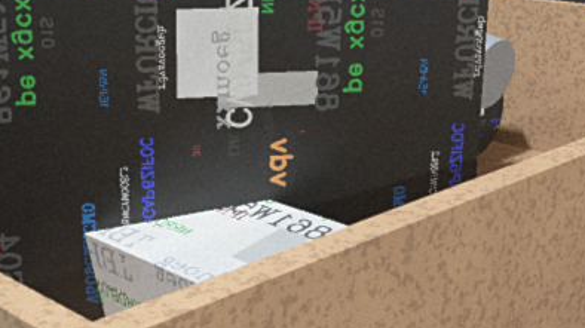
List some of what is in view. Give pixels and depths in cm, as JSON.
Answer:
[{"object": "box", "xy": [153, 74], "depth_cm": 43.2}]

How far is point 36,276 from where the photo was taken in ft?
1.464

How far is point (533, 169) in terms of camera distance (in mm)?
377

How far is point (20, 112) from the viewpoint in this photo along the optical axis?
1.391 feet

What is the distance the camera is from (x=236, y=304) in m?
0.269

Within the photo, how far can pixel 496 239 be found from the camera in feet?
1.188

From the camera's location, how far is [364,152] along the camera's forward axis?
0.464m

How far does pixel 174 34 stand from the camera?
0.429 m

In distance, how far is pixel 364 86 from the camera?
0.455 m
